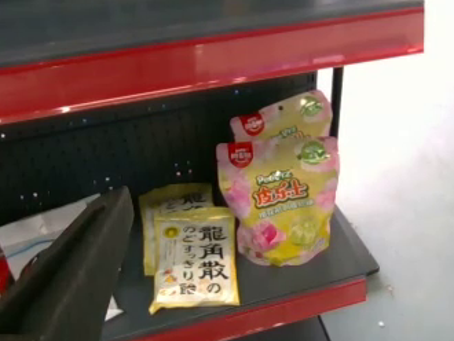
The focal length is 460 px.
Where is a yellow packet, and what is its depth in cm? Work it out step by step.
Position in the image: (194, 279)
Endpoints: (157, 262), (234, 258)
Span in pixels = √((234 - 157)² + (262 - 258)²) = 77 px
Physical span ≈ 12.1 cm
Depth = focal length · physical span / span in pixels = 460 · 12.1 / 77 = 72.3 cm
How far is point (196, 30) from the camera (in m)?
0.36
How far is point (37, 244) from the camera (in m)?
0.70
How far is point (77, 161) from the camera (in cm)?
77.5
